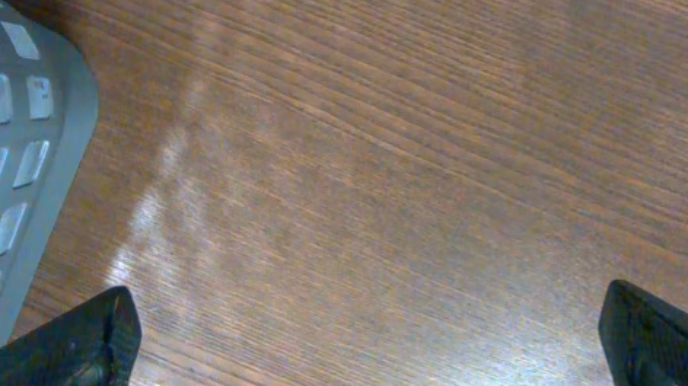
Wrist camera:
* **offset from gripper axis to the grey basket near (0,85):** Left by 14.0 centimeters and up by 1.4 centimeters.
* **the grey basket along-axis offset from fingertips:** 9.8 centimeters.
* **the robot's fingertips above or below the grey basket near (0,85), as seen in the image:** Below.
